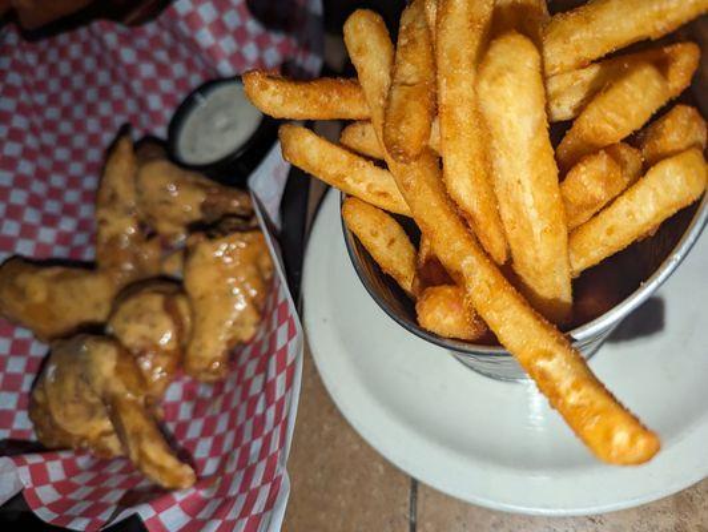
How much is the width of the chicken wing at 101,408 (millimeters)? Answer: ~39 mm
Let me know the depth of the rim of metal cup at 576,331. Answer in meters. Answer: ~0.281 m
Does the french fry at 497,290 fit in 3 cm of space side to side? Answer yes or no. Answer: yes
